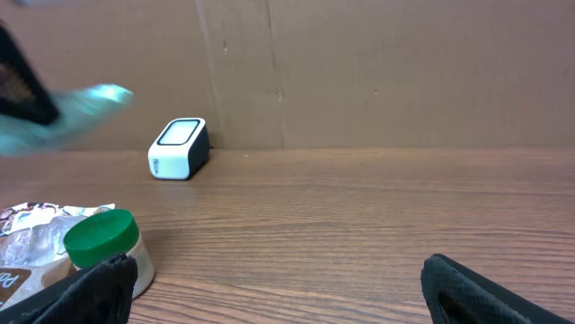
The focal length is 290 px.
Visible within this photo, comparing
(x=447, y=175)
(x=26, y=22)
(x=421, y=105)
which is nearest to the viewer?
(x=447, y=175)

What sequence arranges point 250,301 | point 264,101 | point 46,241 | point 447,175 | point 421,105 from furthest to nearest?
point 264,101 → point 421,105 → point 447,175 → point 46,241 → point 250,301

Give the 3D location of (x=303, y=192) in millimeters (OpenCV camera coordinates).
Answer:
(30, 52, 485)

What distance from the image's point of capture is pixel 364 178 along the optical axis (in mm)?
501

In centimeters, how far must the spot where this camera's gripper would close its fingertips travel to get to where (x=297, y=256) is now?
27.1

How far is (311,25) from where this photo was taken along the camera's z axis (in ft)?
1.76

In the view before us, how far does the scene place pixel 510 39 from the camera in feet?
1.57

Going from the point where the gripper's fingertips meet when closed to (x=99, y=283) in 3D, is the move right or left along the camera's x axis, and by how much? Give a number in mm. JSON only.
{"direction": "left", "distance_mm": 48}

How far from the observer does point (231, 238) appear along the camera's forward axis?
0.40 m

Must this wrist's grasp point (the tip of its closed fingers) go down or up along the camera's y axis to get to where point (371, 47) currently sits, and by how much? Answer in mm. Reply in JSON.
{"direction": "up", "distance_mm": 242}

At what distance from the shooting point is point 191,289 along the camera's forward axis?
32.6cm

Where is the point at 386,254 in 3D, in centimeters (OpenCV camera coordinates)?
(12.0, 11.0, 34.2)

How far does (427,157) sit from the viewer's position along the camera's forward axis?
545 millimetres

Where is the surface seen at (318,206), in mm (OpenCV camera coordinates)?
(51, 69, 443)

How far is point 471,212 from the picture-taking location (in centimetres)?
39.0

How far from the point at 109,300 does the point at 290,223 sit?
1.123 ft

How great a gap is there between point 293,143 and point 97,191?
40.7 centimetres

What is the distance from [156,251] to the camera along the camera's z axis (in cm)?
38.8

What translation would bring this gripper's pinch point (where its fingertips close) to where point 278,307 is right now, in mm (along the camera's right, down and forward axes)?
(-7, 113, 199)

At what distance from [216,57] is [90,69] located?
0.34 meters

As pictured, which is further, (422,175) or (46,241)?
(422,175)

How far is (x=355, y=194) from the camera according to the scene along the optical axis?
0.46m

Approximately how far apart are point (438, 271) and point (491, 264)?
0.30 metres

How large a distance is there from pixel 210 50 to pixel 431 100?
448 millimetres

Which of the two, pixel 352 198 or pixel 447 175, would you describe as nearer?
pixel 352 198

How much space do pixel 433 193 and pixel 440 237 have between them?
0.10m

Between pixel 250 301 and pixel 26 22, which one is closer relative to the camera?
pixel 250 301
